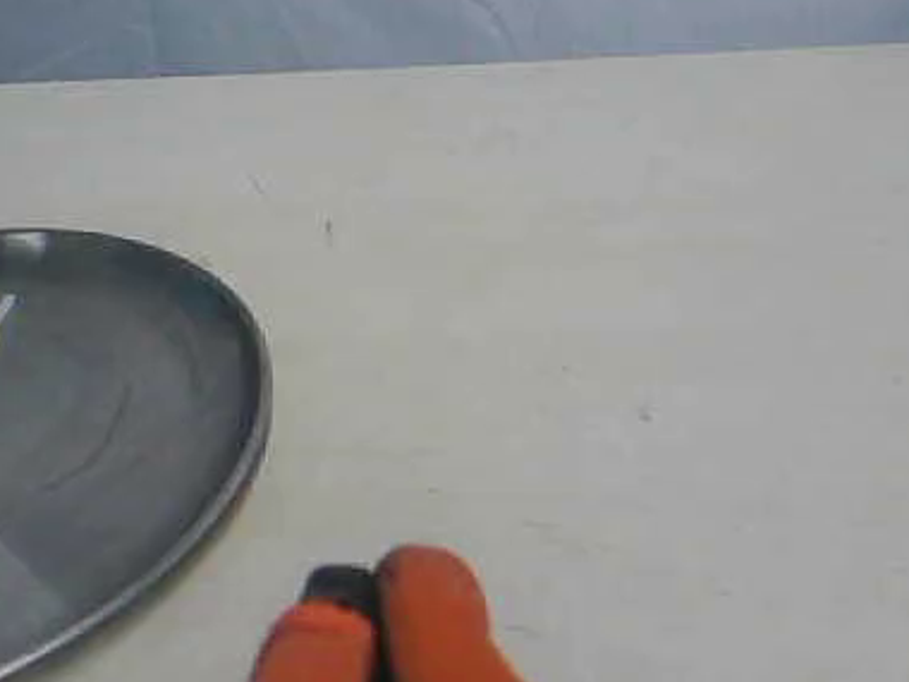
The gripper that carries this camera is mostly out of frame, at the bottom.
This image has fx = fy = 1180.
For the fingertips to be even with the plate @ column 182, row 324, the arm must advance 13 inches.
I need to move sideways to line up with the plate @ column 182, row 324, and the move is 3 inches to the left.
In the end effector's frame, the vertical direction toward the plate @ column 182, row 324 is down.
